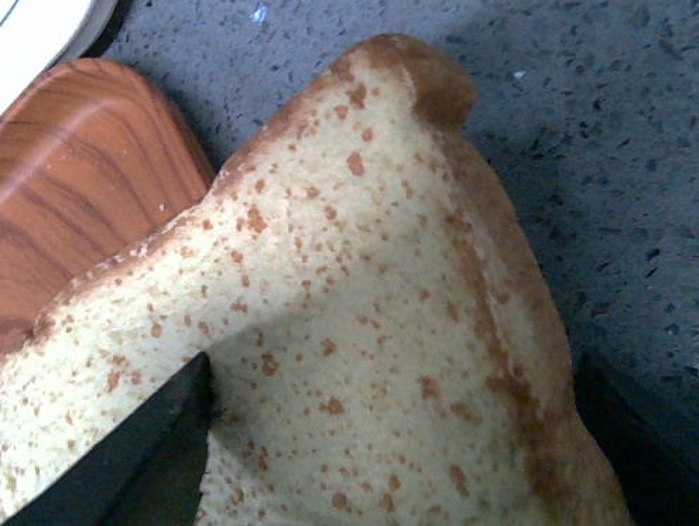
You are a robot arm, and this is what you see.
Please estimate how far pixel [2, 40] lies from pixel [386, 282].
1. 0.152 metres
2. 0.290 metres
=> 1. 0.152 metres
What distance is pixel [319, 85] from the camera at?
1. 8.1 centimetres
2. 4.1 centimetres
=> 1. 8.1 centimetres
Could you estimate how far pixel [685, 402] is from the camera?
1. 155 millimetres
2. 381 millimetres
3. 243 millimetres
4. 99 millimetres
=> 4. 99 millimetres
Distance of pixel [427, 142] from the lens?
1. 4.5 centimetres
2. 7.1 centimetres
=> 2. 7.1 centimetres
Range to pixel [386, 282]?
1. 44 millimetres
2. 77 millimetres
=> 2. 77 millimetres
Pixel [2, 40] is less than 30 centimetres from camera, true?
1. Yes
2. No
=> 1. Yes
